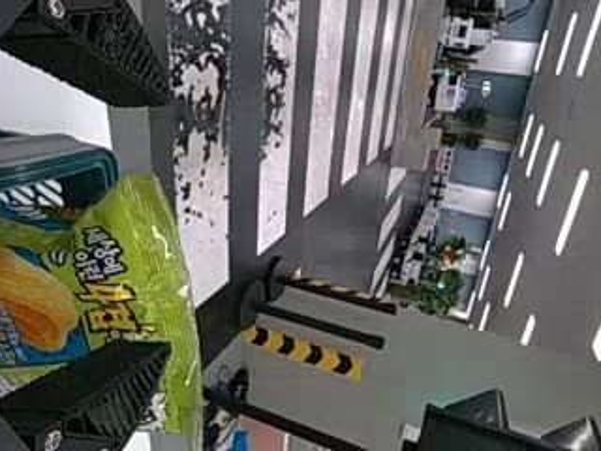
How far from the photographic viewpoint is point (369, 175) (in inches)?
201.14

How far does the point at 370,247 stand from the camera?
650.2 cm

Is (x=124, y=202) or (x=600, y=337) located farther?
(x=600, y=337)

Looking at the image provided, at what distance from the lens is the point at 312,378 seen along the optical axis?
8.509 feet

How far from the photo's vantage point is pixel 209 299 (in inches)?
86.43

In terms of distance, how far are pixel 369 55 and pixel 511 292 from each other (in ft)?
21.104

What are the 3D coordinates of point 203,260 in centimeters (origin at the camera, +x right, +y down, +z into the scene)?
(-47.6, 17.3, 205.4)

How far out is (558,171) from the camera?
265.51 inches

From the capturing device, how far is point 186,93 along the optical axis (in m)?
1.661

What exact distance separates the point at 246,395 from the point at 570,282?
4313mm

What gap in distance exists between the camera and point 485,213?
562.36 inches

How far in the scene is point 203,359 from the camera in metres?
2.282

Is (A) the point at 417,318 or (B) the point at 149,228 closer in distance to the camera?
(B) the point at 149,228

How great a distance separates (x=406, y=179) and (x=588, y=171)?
3.973 metres

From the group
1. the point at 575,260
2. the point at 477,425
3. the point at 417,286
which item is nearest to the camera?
the point at 477,425

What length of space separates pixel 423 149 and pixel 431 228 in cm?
538.4

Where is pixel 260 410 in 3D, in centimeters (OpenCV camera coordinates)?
(-16.9, 78.8, 174.2)

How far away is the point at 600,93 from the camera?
213.32 inches

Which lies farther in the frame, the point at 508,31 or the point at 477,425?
the point at 508,31

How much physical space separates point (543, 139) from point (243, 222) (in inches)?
338.40

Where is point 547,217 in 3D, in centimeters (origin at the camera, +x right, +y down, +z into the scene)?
(427.8, -14.6, 678.7)

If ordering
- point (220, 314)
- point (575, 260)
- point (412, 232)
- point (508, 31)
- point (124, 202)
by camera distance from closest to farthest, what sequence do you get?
point (124, 202)
point (220, 314)
point (575, 260)
point (412, 232)
point (508, 31)

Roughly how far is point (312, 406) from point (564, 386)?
1.555m
